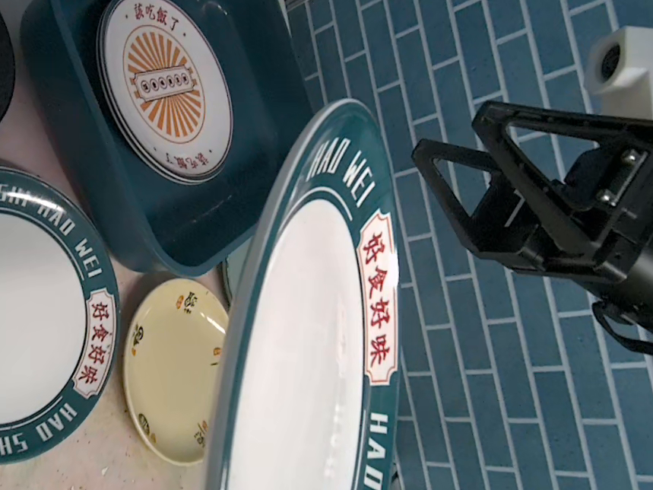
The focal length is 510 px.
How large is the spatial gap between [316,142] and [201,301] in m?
0.377

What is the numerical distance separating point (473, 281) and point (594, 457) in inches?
9.43

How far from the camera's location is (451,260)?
796 mm

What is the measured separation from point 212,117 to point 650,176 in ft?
1.228

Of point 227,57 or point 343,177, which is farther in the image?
point 227,57

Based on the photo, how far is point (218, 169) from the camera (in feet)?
1.666

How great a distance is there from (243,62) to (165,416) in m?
0.397

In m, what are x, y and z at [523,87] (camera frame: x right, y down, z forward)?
(0.243, -0.193, 0.748)

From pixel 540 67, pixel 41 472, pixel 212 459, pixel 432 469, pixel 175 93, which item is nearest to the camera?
pixel 212 459

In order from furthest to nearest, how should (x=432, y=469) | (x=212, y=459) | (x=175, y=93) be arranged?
(x=432, y=469) > (x=175, y=93) > (x=212, y=459)

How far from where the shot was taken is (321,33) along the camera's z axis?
0.857 meters

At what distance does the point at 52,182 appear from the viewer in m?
0.361

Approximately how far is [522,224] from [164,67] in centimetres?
33.6

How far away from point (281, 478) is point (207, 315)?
33.9 cm

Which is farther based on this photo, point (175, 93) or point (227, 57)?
point (227, 57)

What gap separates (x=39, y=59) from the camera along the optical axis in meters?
0.334

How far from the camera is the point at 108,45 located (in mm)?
410

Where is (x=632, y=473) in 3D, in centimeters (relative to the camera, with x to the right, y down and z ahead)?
(35.2, 25.5, 72.6)

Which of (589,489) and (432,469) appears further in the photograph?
(432,469)

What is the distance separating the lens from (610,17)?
70.6 centimetres

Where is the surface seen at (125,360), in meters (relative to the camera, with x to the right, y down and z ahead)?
(-0.161, 0.087, 0.383)

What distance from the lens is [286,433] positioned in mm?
169

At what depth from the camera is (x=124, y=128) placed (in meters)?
0.405
